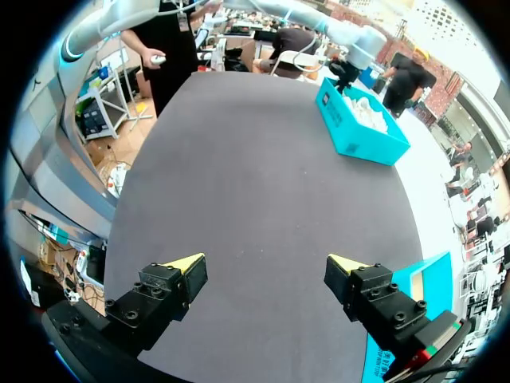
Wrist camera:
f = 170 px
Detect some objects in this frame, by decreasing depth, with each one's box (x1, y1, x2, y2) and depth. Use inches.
1. white folding chair: [270, 50, 319, 76]; 51.1 in
2. white plastic bag: [344, 97, 388, 134]; 22.6 in
3. turquoise plastic bin: [316, 78, 410, 166]; 17.9 in

